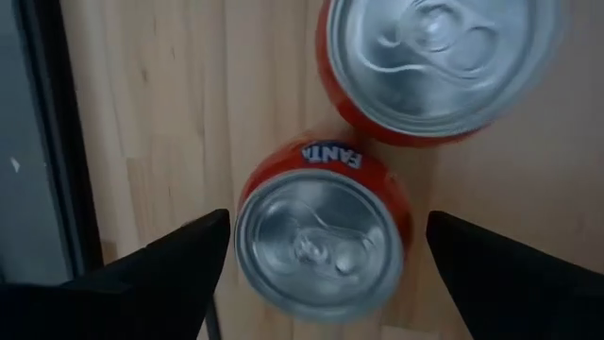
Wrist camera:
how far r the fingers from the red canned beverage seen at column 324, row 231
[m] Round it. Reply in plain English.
0.02 m in a straight line.
